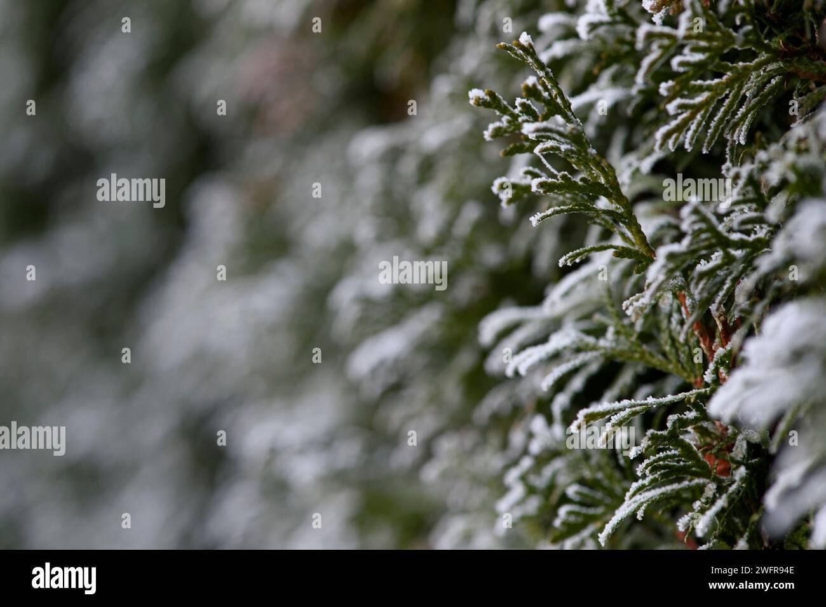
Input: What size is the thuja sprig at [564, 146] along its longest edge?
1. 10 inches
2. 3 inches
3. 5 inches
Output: 2
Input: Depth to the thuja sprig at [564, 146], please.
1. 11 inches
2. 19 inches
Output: 1
